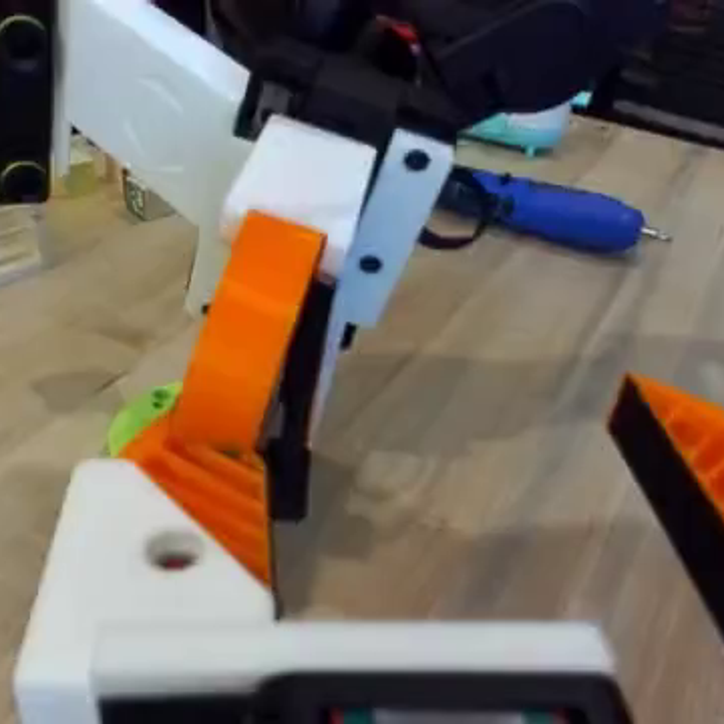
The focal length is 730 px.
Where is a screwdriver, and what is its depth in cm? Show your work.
Position in the image: (582, 220)
Edge pixels: (549, 241), (562, 188)
Size in pixels = √((562 − 549)² + (241 − 188)²) = 55 px
Actual size ≈ 4.4 cm
Distance = focal length × actual size ÷ size in pixels = 730 × 4.4 ÷ 55 = 58.4 cm
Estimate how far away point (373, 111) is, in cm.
20.2
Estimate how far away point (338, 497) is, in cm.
38.1
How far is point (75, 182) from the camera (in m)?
0.64
